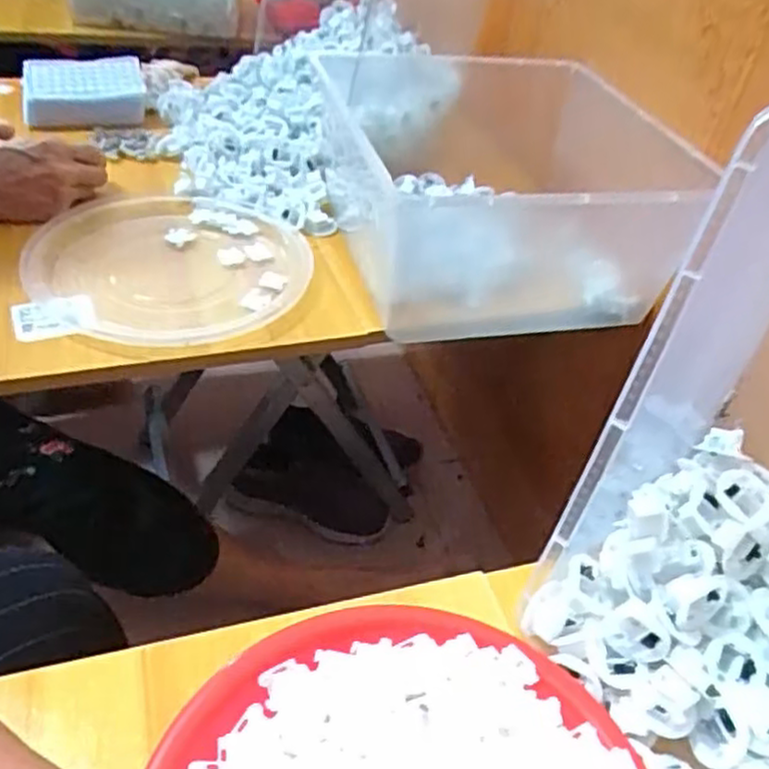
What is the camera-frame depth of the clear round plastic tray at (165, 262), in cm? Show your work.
Opposite edges: (18, 270), (314, 270)
Real span parallel to the image plane ≈ 25.8 cm
Span in the image = 314 - 18 = 296 px
Focal length ≈ 740 px
Distance from the camera = focal length × real span / span in the image = 740 × 25.8 / 296 = 64.5 cm
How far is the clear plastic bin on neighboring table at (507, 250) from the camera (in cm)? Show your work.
Opposite edges: (327, 186), (717, 186)
Real span parallel to the image plane ≈ 39.4 cm
Span in the image = 717 - 327 = 390 px
Distance from the camera = focal length × real span / span in the image = 740 × 39.4 / 390 = 74.8 cm
